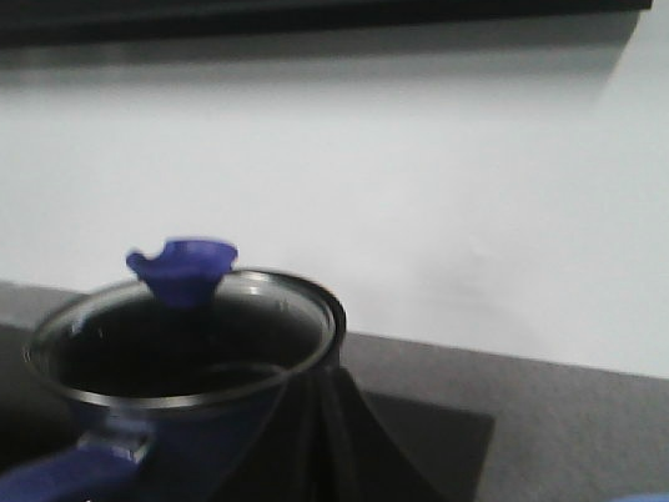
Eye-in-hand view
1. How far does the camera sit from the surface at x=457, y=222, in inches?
Roughly 21.7 in.
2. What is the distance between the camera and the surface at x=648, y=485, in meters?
Roughly 0.425 m.
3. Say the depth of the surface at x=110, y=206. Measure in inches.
Roughly 26.0 in.
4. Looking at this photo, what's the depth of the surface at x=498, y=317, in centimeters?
Roughly 57.5 cm.
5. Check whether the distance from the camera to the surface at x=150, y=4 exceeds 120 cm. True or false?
False.
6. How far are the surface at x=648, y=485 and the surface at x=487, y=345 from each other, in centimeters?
Roughly 19.2 cm.
